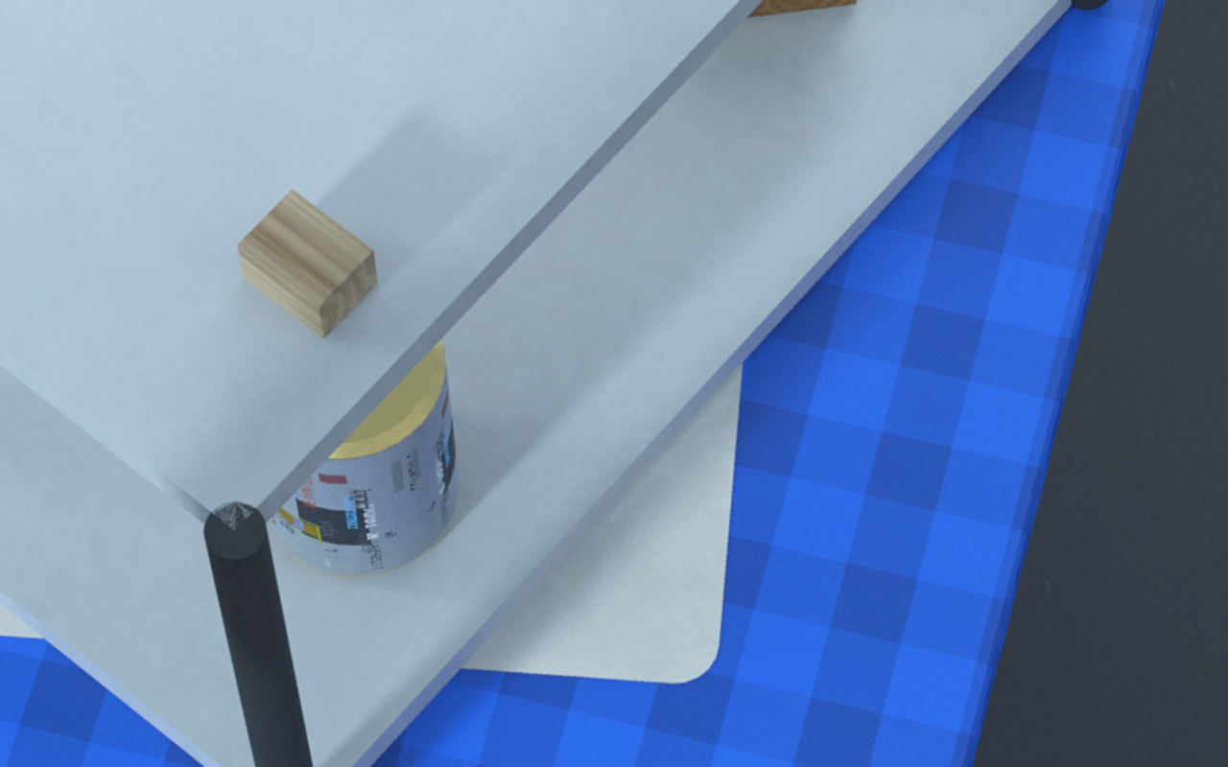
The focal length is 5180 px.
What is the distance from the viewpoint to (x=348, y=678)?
1.907 metres

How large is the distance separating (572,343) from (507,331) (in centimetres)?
2.5

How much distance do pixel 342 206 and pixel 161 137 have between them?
6.6cm

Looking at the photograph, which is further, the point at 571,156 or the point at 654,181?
the point at 654,181

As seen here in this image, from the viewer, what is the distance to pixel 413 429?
183.3 cm

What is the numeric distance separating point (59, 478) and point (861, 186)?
0.327 meters

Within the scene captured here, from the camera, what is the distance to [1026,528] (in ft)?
6.392

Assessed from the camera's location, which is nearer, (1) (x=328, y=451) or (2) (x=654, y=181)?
(1) (x=328, y=451)

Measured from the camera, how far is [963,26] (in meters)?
2.024

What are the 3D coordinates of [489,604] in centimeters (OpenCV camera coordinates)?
(-4.6, 8.2, 191.9)

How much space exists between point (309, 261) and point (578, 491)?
0.977 feet

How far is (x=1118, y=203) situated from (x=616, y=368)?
0.996m

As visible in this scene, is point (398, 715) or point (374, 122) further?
point (398, 715)

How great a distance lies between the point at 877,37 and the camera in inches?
79.62

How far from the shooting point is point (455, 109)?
171.5 centimetres

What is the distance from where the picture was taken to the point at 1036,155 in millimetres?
2017

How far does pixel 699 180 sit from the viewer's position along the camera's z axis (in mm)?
1996

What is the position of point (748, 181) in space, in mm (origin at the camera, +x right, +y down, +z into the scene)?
(52, -78, 1995)

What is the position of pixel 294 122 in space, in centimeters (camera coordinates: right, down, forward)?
(-10.6, -8.7, 171.4)

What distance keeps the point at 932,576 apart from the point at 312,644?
0.766 ft

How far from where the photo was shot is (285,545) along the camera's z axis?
192.4 centimetres
